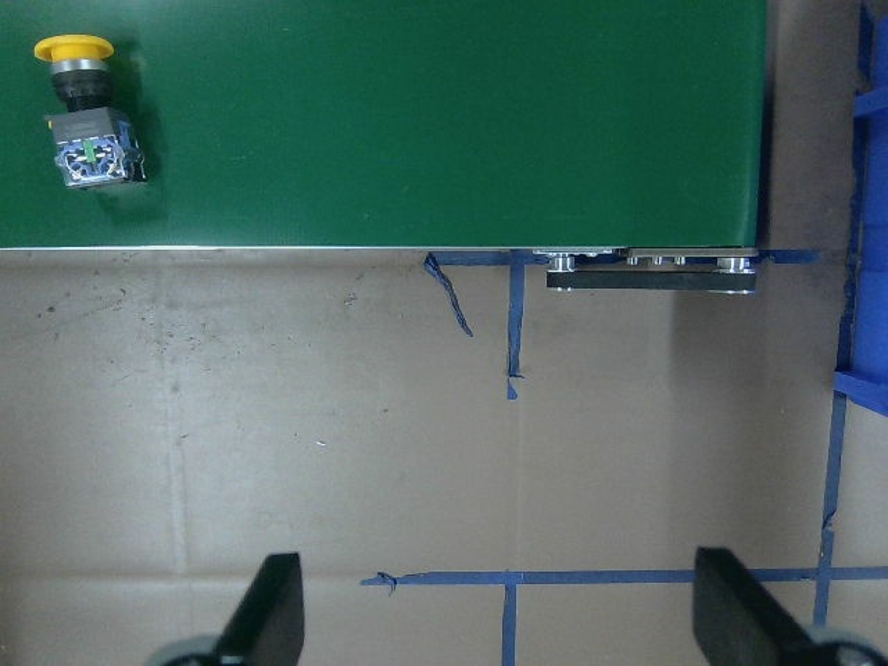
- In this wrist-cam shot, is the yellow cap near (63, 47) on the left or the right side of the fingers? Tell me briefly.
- My answer: left.
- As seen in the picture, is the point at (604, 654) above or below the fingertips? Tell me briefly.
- The point at (604, 654) appears below the fingertips in the picture.
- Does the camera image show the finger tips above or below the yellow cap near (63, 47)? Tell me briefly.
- In the camera image, the finger tips are below the yellow cap near (63, 47).
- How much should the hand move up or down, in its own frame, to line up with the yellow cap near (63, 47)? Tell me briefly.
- It's 19.2cm up in the gripper's frame.
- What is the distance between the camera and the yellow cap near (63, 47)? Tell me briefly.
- It's 35.4cm away.
